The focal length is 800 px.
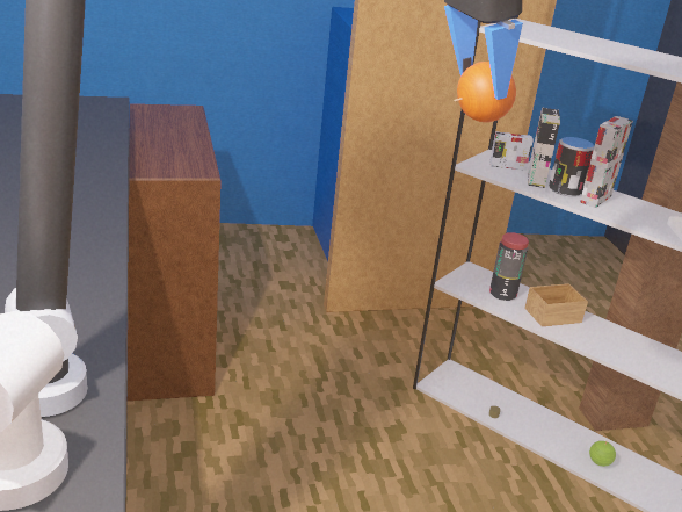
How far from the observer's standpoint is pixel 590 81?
274.0cm

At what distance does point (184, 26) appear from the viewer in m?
2.495

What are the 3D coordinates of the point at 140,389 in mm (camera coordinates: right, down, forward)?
(-482, 321, 1933)

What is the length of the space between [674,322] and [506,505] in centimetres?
59.1

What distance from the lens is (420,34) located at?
6.664 ft

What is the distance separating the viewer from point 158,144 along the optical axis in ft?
6.082

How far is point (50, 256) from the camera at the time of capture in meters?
0.852

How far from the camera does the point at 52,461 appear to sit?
32.19 inches

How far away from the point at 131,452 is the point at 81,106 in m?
0.799

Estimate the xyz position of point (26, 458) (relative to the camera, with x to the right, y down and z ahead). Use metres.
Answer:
(-0.316, 0.203, 0.806)

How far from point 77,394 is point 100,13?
5.938ft

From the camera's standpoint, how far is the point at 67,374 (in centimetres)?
94.2

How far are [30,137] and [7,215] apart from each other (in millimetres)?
615

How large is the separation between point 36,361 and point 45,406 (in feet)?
0.549

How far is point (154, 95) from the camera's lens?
258.9cm

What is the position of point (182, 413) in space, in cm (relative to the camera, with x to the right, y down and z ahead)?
(-38.0, 37.8, 192.5)

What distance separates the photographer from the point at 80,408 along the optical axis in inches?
37.21
